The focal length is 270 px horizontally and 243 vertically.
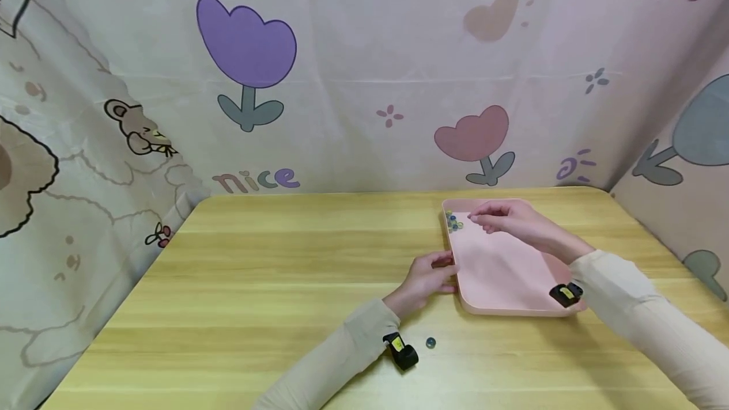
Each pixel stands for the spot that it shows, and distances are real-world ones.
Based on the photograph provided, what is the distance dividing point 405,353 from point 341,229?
0.29 m

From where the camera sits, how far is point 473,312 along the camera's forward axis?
0.42 meters

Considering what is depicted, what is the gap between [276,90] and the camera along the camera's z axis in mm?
471

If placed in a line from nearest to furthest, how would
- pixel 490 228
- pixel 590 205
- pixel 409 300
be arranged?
pixel 409 300, pixel 490 228, pixel 590 205

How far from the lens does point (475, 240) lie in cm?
53.6

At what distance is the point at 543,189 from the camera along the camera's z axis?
2.090ft

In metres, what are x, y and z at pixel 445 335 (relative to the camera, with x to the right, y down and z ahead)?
(0.122, 0.219, 0.402)

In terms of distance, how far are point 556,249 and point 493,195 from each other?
0.31 meters

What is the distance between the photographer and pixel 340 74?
0.45 m

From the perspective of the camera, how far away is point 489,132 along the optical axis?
1.786 feet

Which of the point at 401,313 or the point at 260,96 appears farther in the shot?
the point at 260,96

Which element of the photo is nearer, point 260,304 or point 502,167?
point 260,304

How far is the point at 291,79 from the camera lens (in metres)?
0.46

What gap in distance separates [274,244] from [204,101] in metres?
0.32

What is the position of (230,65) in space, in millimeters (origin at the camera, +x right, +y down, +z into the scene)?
(-218, -253, 439)

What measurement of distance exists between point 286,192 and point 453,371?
0.53 m

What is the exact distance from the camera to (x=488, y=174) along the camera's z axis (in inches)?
24.71

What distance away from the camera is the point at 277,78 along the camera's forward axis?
455 millimetres

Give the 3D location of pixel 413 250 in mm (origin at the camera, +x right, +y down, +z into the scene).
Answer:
(98, 101, 528)

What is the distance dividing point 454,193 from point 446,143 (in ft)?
0.53

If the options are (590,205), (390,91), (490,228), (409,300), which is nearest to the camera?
(409,300)

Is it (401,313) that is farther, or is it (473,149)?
(473,149)

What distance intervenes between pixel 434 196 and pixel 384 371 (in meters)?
0.43
